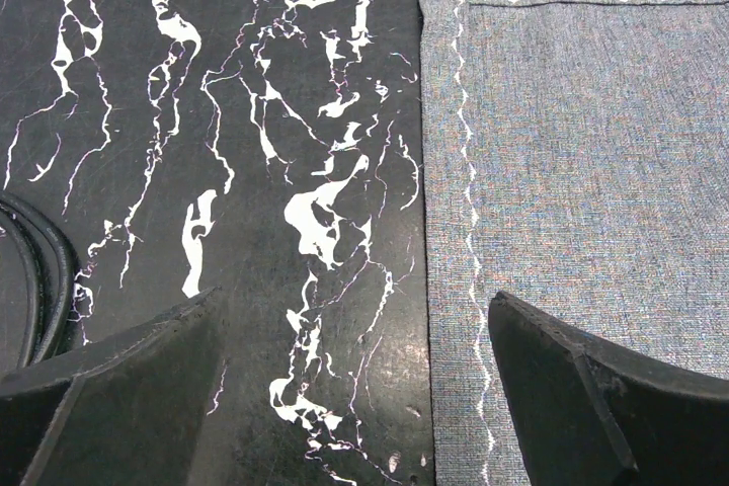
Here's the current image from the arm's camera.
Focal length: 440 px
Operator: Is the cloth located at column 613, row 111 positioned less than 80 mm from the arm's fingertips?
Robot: no
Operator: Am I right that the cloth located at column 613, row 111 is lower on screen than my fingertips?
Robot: no
